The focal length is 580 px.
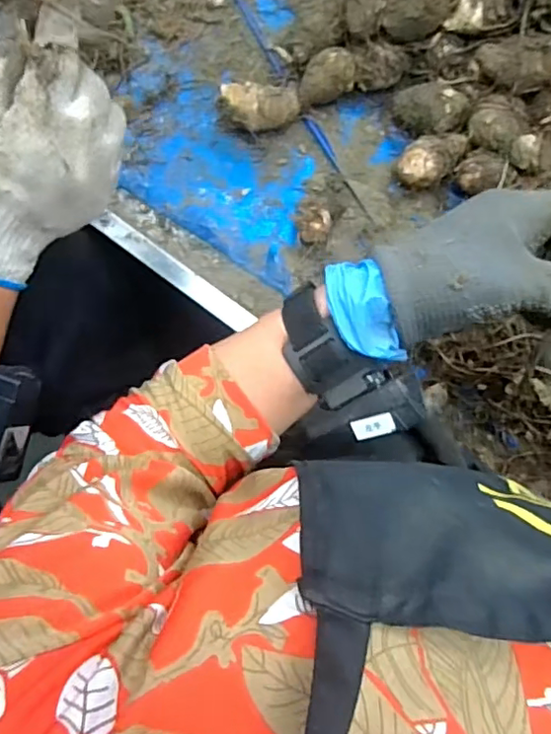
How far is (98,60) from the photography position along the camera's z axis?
52.4cm

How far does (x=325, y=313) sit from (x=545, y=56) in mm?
316

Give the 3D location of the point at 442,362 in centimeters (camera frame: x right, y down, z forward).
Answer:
(14.2, -0.5, 50.0)

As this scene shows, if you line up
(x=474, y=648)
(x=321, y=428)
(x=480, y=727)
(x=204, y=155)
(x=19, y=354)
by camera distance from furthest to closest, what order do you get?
(x=204, y=155)
(x=19, y=354)
(x=321, y=428)
(x=474, y=648)
(x=480, y=727)

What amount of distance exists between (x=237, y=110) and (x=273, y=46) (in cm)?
8.4

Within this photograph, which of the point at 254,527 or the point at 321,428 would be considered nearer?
the point at 254,527

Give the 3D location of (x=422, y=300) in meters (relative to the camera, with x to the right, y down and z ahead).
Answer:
(0.074, -0.034, 0.297)

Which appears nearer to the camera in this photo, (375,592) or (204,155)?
(375,592)

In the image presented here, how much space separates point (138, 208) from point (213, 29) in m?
0.184

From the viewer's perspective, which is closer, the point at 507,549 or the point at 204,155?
the point at 507,549

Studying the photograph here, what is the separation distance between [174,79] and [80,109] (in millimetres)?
260

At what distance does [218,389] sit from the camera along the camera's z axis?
12.64 inches

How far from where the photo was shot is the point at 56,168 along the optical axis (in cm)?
30.8

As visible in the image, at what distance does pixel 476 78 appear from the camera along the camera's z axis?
1.598ft

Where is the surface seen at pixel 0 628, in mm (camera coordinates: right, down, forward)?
(-85, 80, 178)

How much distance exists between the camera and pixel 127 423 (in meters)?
0.325

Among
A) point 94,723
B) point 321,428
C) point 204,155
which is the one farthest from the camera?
point 204,155

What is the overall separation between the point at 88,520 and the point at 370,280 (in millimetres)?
179

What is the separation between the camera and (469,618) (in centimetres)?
19.9

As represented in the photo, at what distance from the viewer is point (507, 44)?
460mm

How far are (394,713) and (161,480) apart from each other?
0.165 meters

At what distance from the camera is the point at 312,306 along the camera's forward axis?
316 millimetres

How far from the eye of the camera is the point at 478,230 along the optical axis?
0.989 ft
